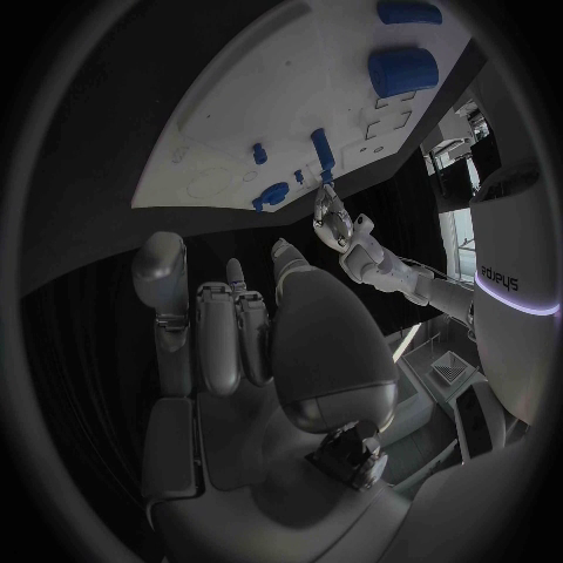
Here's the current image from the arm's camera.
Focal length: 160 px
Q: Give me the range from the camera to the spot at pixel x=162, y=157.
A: about 0.103 m
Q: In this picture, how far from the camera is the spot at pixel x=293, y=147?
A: about 0.163 m
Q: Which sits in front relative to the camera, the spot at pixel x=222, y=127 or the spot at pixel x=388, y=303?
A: the spot at pixel x=222, y=127
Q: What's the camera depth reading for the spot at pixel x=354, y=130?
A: about 0.180 m
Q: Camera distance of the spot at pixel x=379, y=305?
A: about 1.272 m
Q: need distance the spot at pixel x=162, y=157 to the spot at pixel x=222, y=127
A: about 0.063 m
